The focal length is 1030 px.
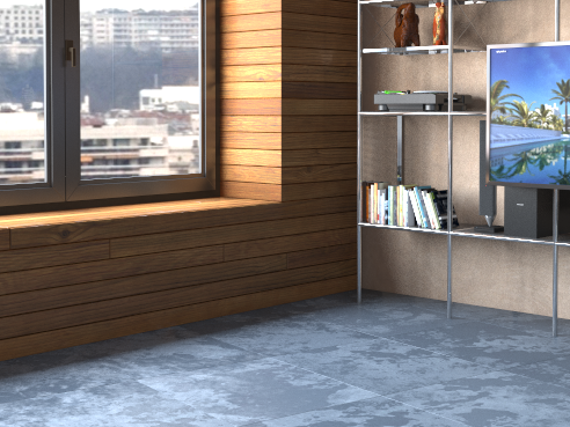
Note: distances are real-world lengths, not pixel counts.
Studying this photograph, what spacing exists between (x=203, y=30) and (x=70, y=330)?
185 centimetres

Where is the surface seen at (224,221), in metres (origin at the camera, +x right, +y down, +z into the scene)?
(-0.29, 0.04, 5.01)

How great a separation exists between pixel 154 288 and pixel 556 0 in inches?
87.1

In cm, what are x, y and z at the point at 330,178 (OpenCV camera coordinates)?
(25, -19, 556)

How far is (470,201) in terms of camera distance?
5.27 metres

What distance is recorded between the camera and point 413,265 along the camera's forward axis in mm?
5559

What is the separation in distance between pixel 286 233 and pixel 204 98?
850mm

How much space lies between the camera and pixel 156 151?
208 inches

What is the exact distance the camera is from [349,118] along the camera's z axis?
564 cm

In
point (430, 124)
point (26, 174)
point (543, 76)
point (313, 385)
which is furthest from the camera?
point (430, 124)

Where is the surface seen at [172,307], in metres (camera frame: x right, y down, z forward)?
(-0.52, 0.43, 4.81)

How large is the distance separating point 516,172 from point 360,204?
3.32 feet

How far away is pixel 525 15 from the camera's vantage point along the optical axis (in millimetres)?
4965

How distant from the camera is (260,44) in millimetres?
5317

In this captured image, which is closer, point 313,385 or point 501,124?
point 313,385

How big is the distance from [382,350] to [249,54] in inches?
72.7

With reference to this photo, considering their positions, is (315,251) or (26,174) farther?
(315,251)

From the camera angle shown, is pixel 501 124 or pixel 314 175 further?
pixel 314 175

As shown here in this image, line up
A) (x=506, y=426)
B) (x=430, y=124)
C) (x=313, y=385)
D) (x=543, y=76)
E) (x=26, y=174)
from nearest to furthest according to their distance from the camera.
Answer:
(x=506, y=426)
(x=313, y=385)
(x=543, y=76)
(x=26, y=174)
(x=430, y=124)

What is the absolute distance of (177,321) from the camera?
191 inches

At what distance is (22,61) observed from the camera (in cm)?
468

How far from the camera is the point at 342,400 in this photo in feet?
11.8

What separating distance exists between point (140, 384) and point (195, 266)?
1.16 metres
